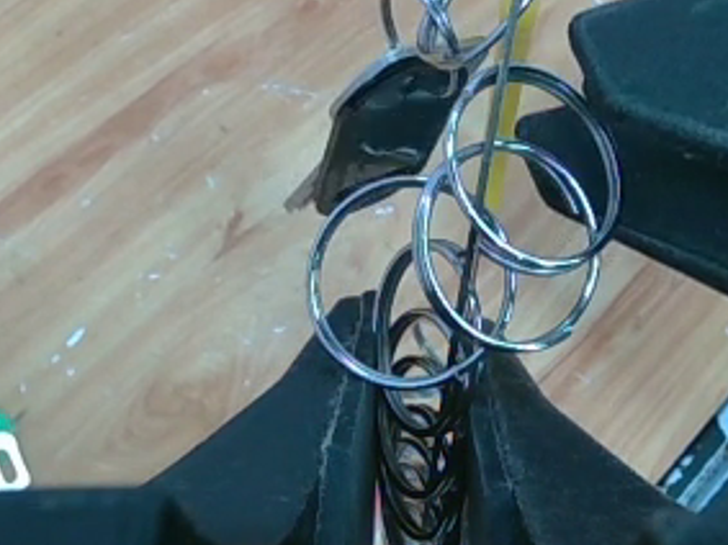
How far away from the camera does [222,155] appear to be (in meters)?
0.427

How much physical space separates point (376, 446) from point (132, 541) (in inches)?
3.41

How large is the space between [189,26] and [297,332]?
0.463 feet

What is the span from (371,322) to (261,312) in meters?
0.284

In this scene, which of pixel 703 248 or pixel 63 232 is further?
pixel 63 232

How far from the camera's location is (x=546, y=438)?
0.095 meters

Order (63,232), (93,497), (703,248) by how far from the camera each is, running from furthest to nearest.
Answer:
(63,232)
(703,248)
(93,497)

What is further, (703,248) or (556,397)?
(556,397)

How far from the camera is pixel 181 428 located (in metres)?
0.401

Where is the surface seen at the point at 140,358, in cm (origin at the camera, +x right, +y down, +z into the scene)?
(-8.7, 3.3, 40.3)

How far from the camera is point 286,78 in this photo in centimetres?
44.1

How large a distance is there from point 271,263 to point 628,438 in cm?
17.4

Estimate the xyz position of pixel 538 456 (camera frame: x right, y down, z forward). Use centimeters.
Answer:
(1.6, 1.6, 9.0)

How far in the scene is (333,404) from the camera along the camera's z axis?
10.4cm

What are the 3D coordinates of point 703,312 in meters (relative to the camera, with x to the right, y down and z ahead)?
(0.159, 0.019, 0.462)

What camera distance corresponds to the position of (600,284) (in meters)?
0.453

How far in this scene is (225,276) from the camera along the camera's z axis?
417mm

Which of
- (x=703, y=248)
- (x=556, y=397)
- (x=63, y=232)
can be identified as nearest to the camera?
(x=703, y=248)

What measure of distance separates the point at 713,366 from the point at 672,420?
0.034 m

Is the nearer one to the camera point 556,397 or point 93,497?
point 93,497

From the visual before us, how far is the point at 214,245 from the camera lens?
419mm

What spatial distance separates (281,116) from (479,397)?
0.341 metres

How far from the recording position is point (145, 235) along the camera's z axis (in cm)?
41.3
